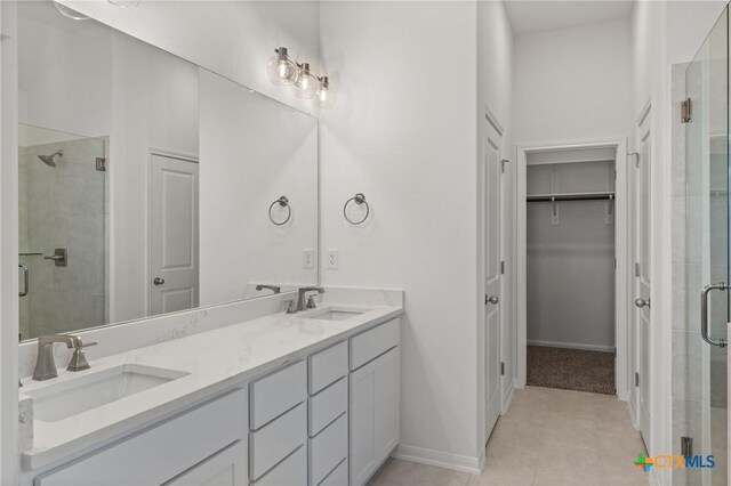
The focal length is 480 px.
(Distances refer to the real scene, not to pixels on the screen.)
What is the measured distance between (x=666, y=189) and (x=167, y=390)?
2233 millimetres

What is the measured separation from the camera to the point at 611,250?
200 inches

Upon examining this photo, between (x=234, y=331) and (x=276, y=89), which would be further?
(x=276, y=89)

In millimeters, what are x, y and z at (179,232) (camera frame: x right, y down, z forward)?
(-790, -46, 2061)

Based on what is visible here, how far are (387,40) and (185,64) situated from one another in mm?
1263

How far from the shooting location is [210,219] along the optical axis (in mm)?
2238

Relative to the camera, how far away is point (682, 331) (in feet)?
7.11

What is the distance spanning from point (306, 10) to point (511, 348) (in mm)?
2939

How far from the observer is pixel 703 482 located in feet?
6.30

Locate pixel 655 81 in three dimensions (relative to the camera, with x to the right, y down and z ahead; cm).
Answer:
(144, -81, 241)

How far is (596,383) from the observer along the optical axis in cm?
412

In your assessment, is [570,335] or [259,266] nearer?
[259,266]

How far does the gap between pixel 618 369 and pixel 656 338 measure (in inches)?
68.4

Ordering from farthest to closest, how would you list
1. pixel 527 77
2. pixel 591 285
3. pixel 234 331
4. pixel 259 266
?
pixel 591 285, pixel 527 77, pixel 259 266, pixel 234 331

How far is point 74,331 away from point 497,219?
8.53 feet

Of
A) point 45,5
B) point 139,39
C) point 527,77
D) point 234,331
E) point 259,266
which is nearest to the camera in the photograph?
point 45,5

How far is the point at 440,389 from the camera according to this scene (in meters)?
2.74

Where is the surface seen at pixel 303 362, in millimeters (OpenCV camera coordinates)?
(-238, 457, 1854)

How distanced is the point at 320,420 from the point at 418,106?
1.79 m

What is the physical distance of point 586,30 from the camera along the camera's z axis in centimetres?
416

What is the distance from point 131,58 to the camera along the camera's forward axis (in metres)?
1.83

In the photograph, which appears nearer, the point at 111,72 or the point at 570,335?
the point at 111,72

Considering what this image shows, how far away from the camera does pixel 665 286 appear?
222cm
